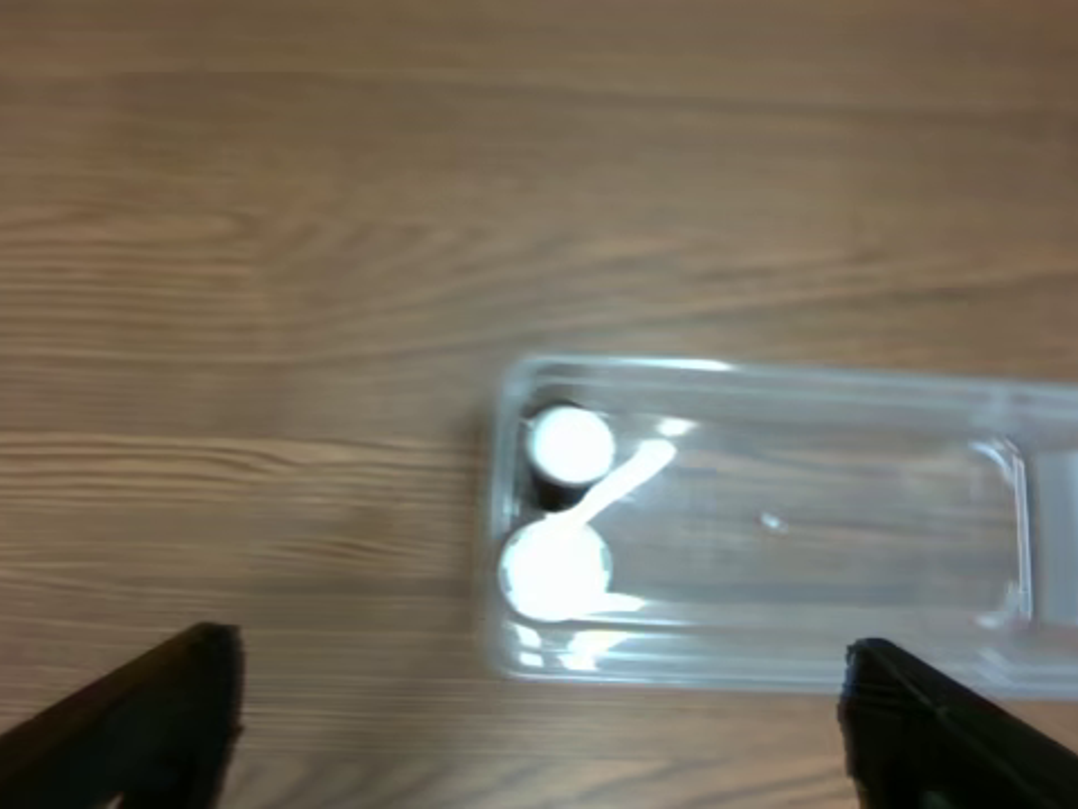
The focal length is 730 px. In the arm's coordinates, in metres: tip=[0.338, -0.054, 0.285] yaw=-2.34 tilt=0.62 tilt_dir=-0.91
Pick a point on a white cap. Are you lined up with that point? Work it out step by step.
White cap: pixel (569, 434)
Spot straight below the gripper: (480, 558)
Offset right in the picture ≈ 0.030 m
Offset up in the picture ≈ 0.053 m
Picture right, in the arm's axes = (cos(yaw), sin(yaw)) = (cos(-2.34), sin(-2.34)) = (-0.696, -0.718)
Picture up, in the arm's axes = (-sin(yaw), cos(yaw)) = (0.718, -0.696)
Move = offset right · picture right + offset up · picture up = 0.030 · (-0.696, -0.718) + 0.053 · (0.718, -0.696) = (0.017, -0.058) m
New position = tip + move = (0.338, -0.054) + (0.017, -0.058) = (0.355, -0.112) m
Distance to move = √(0.017² + (-0.058)²) = 0.060 m
Lined up (within 0.02 m)? 0.060 ≥ 0.02, so no
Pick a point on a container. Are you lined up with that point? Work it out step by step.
Container: pixel (969, 517)
Spot straight below the gripper: (480, 558)
Offset right in the picture ≈ 0.276 m
Offset up in the picture ≈ 0.024 m
Picture right, in the arm's axes = (cos(yaw), sin(yaw)) = (cos(-2.34), sin(-2.34)) = (-0.696, -0.718)
Picture up, in the arm's axes = (-sin(yaw), cos(yaw)) = (0.718, -0.696)
Move = offset right · picture right + offset up · picture up = 0.276 · (-0.696, -0.718) + 0.024 · (0.718, -0.696) = (-0.175, -0.215) m
New position = tip + move = (0.338, -0.054) + (-0.175, -0.215) = (0.163, -0.269) m
Distance to move = √((-0.175)² + (-0.215)²) = 0.277 m
Lined up (within 0.02 m)? 0.277 ≥ 0.02, so no
